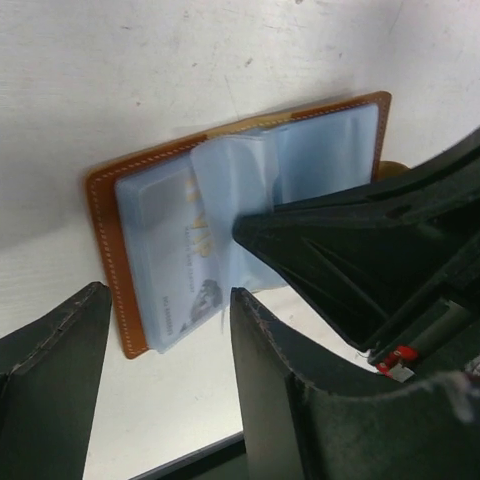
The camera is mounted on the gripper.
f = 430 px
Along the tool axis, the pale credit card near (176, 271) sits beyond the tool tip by 3.8 centimetres.
